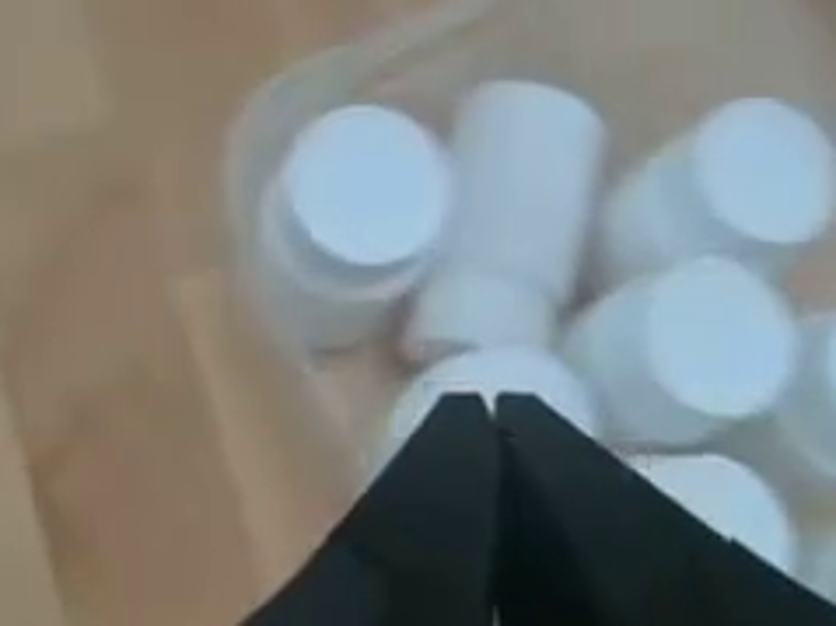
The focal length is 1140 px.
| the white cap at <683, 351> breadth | 4.6 cm. |
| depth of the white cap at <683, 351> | 24.3 cm. |
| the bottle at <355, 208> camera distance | 23.7 cm. |
